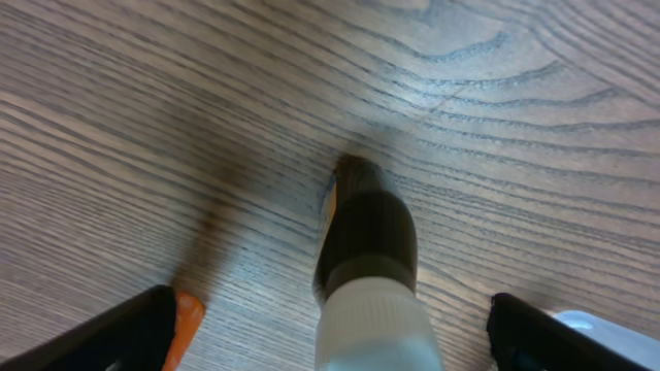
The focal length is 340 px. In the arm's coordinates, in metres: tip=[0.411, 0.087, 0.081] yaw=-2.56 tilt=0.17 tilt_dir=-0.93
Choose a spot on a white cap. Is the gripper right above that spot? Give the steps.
White cap: at (374, 326)
Going straight down, the gripper lands at: (328, 305)
Gap right in the image ≈ 0.011 m
Gap up in the image ≈ 0.010 m (as if seen from straight overhead; perspective puts the point's pixel below the landing spot)
Image right, in the arm's axes = (cos(yaw), sin(yaw)) = (cos(-2.56), sin(-2.56)) = (-0.836, -0.549)
Image up, in the arm's axes = (-sin(yaw), cos(yaw)) = (0.549, -0.836)
Move = gap right × image right + gap up × image up = 0.011 × (-0.836, -0.549) + 0.010 × (0.549, -0.836) = (-0.004, -0.014) m
Goal = tip + move = (0.411, 0.087) + (-0.004, -0.014) = (0.407, 0.073) m
Distance to move = √((-0.004)² + (-0.014)²) = 0.015 m
Lined up (within 0.02 m)? 0.015 < 0.02, so yes
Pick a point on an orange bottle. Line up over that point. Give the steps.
Orange bottle: at (187, 319)
Going straight down, the gripper lands at: (328, 305)
Gap right in the image ≈ -0.079 m
Gap up in the image ≈ -0.065 m
Image right, in the arm's axes = (cos(yaw), sin(yaw)) = (cos(-2.56), sin(-2.56)) = (-0.836, -0.549)
Image up, in the arm's axes = (-sin(yaw), cos(yaw)) = (0.549, -0.836)
Move = gap right × image right + gap up × image up = -0.079 × (-0.836, -0.549) + (-0.065) × (0.549, -0.836) = (0.030, 0.098) m
Goal = tip + move = (0.411, 0.087) + (0.030, 0.098) = (0.441, 0.185) m
Distance to move = √(0.030² + 0.098²) = 0.102 m
Lined up before moving (within 0.02 m)? 0.102 ≥ 0.02, so no
